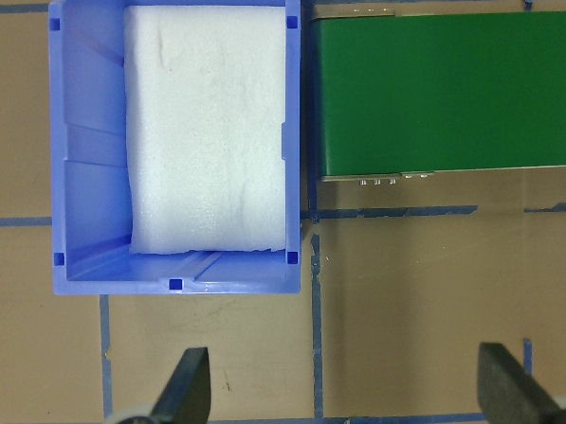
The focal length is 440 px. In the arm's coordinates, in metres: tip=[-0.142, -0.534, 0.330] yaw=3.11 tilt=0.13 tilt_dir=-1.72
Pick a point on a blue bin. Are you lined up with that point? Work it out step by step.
Blue bin: pixel (93, 262)
Spot straight below the gripper: (315, 253)
Gap right in the image ≈ -0.204 m
Gap up in the image ≈ 0.008 m, after correcting for the viewing angle (in raw pixels, the point is below the landing spot)
Image right, in the arm's axes = (cos(yaw), sin(yaw)) = (cos(3.11), sin(3.11)) = (-1.000, 0.032)
Image up, in the arm's axes = (-sin(yaw), cos(yaw)) = (-0.032, -1.000)
Move = gap right × image right + gap up × image up = -0.204 × (-1.000, 0.032) + 0.008 × (-0.032, -1.000) = (0.204, -0.015) m
New position = tip + move = (-0.142, -0.534) + (0.204, -0.015) = (0.062, -0.549) m
Length of the move = √(0.204² + (-0.015)²) = 0.205 m
Lined up (within 0.02 m)? 0.205 ≥ 0.02, so no
